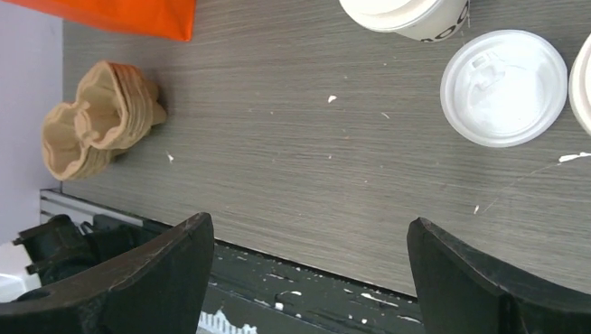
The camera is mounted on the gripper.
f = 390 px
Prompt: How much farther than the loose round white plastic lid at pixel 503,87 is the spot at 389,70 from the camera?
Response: 0.085m

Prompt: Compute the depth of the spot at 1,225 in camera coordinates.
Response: 0.772m

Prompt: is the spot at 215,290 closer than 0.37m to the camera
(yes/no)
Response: No

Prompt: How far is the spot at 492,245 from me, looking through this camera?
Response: 0.335m

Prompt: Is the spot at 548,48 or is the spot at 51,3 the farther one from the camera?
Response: The spot at 51,3

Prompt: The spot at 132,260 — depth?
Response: 0.096m

